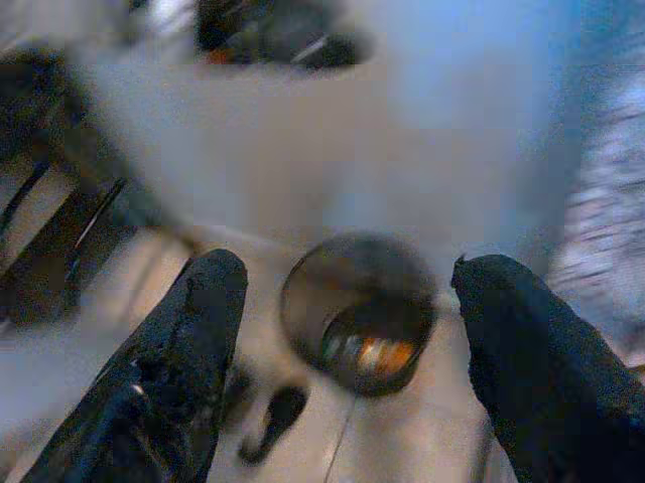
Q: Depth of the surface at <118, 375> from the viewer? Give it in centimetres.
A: around 6.1 cm
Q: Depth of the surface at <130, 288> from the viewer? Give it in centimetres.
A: around 98.5 cm
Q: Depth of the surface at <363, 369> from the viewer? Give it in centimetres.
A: around 72.8 cm
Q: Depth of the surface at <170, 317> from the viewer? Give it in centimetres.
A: around 7.0 cm
